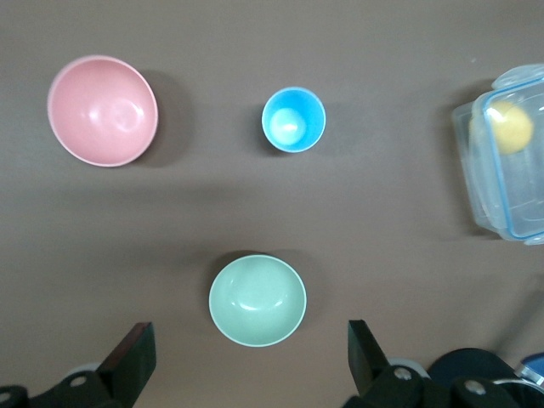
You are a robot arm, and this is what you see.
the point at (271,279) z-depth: 49.5 centimetres
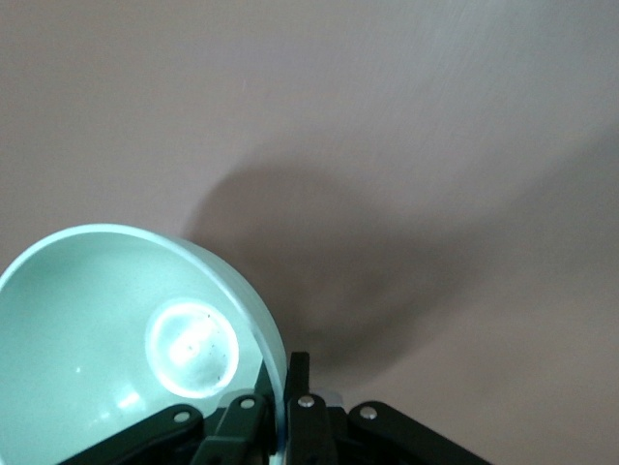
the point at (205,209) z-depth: 21.0 centimetres
